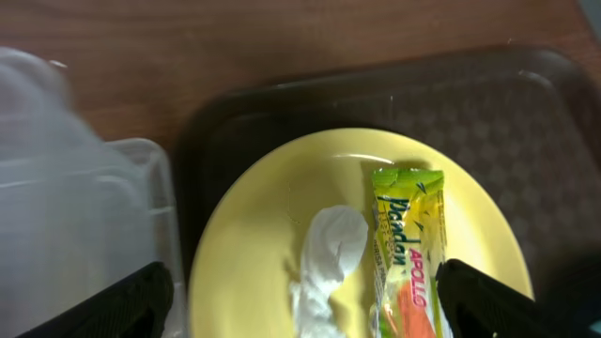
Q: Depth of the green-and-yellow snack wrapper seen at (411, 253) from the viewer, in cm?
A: about 18.0 cm
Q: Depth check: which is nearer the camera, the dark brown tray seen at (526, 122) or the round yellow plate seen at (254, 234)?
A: the round yellow plate
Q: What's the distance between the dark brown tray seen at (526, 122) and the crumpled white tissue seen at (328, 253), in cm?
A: about 18.4 cm
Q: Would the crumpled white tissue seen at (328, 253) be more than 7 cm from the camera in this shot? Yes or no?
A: yes
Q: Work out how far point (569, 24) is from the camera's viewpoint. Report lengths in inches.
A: about 10.0 in
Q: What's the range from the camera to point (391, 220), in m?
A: about 0.186 m
